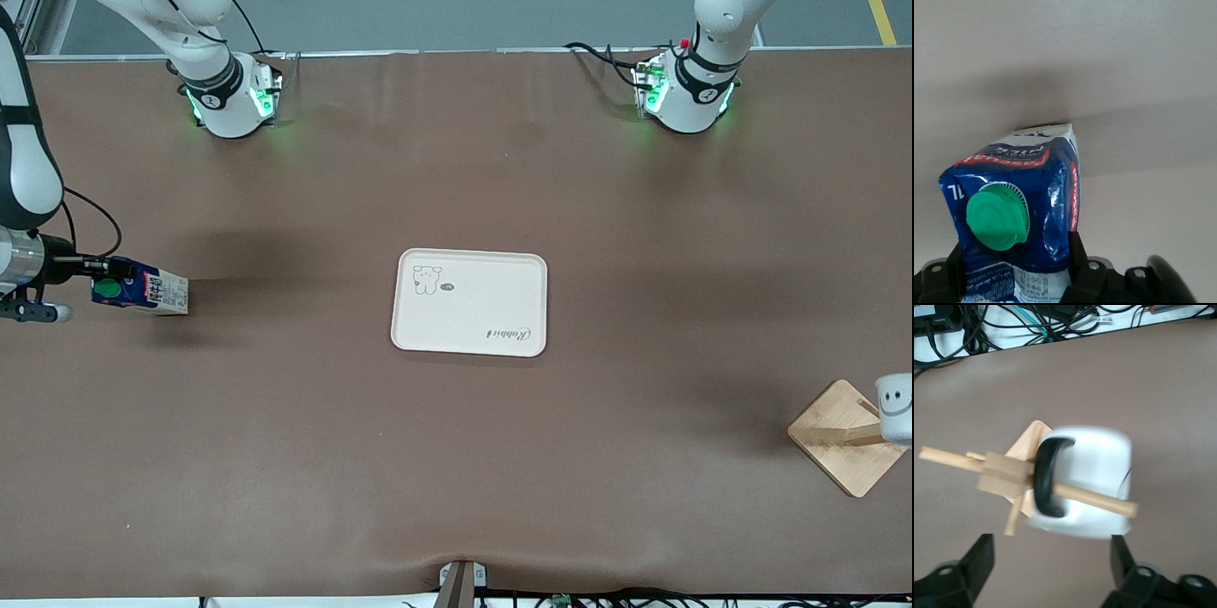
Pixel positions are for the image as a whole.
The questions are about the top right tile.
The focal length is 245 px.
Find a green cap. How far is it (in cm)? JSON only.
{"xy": [997, 219], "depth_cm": 10.7}
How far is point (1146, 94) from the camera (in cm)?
26.6
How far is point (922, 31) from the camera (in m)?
0.27
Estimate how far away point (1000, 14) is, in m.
0.25
